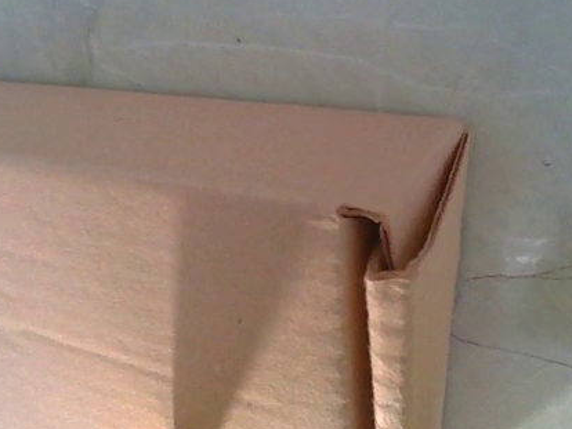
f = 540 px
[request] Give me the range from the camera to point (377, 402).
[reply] Roughly 6.9 centimetres.
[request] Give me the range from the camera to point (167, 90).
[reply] Roughly 11.2 centimetres.
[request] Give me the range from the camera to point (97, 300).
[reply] Roughly 8.7 centimetres.
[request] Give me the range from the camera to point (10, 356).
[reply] Roughly 10.7 centimetres.
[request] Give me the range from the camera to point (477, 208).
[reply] Roughly 9.2 centimetres.
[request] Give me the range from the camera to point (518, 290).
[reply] Roughly 9.5 centimetres.
